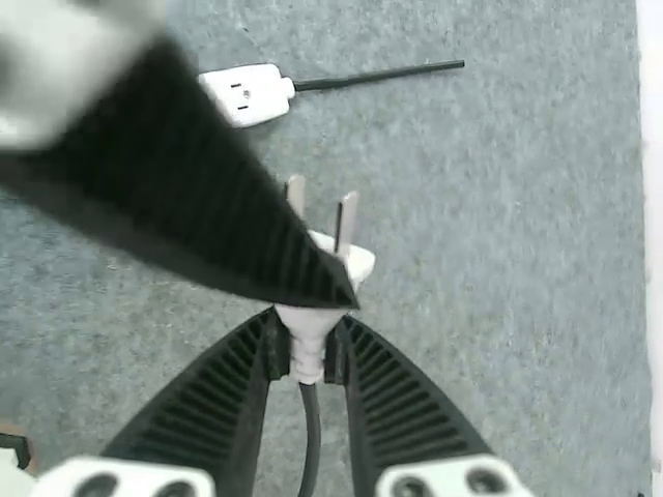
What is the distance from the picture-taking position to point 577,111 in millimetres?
397

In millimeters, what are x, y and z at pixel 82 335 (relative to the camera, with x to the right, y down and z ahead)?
(-140, 47, 254)

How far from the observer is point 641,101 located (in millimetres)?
421

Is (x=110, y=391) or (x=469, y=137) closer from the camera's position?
(x=110, y=391)

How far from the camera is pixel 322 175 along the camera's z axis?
0.306 meters

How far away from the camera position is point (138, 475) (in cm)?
7.2

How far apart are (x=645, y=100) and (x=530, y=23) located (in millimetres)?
138

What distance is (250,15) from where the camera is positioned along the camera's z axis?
0.284 meters

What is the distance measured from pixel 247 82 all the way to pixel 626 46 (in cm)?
35.8

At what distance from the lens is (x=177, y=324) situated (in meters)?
0.274

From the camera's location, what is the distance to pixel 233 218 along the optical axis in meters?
0.069

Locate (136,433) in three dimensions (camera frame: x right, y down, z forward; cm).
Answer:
(-3.7, 3.3, 8.4)

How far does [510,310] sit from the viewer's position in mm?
375

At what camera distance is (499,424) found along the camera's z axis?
1.227 feet

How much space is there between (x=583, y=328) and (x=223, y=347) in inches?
15.30

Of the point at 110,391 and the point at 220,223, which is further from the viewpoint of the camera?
the point at 110,391

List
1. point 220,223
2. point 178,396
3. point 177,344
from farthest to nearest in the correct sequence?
point 177,344 > point 178,396 > point 220,223

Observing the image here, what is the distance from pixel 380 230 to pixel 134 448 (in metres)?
0.256

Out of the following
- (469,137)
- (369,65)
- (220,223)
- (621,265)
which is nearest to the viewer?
(220,223)

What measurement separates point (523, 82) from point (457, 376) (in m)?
0.236

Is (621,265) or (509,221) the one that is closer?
(509,221)

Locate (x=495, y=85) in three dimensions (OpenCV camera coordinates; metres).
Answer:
(0.118, -0.126, 0.360)

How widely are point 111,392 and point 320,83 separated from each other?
22.3cm
